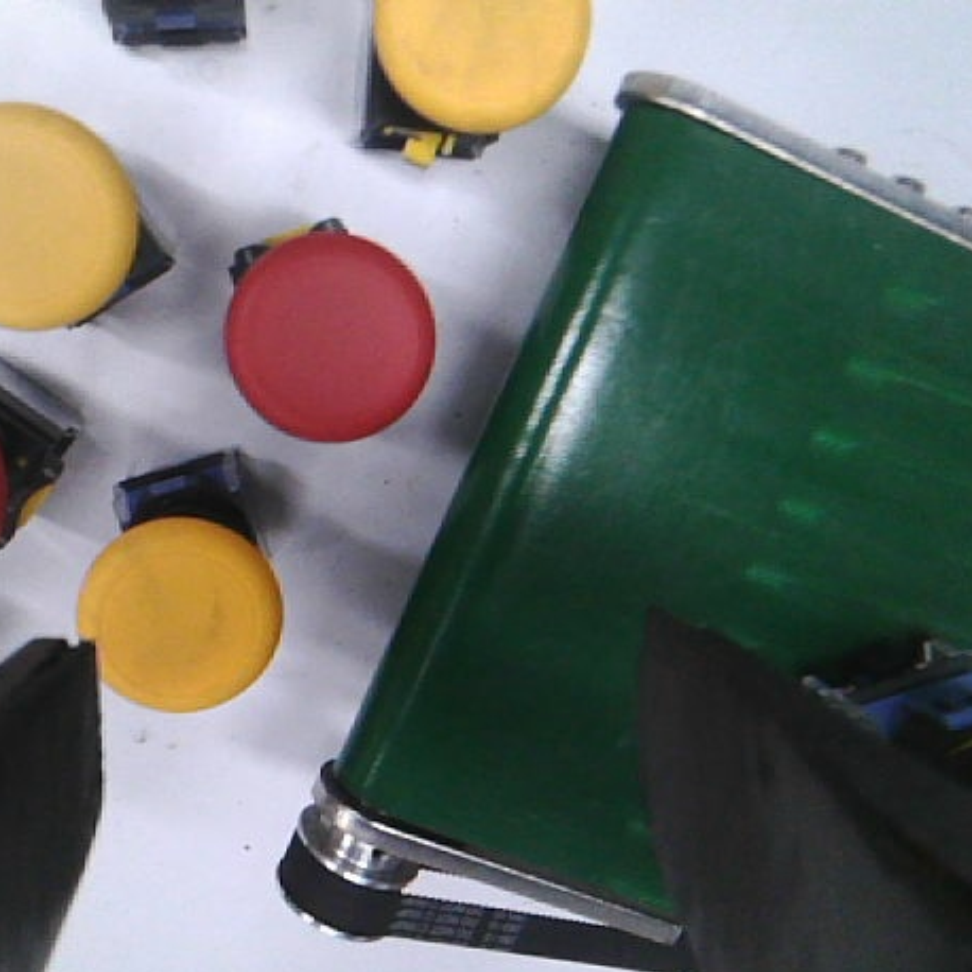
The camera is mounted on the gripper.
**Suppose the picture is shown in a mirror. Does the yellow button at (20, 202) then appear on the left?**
no

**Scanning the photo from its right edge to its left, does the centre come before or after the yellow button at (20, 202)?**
before

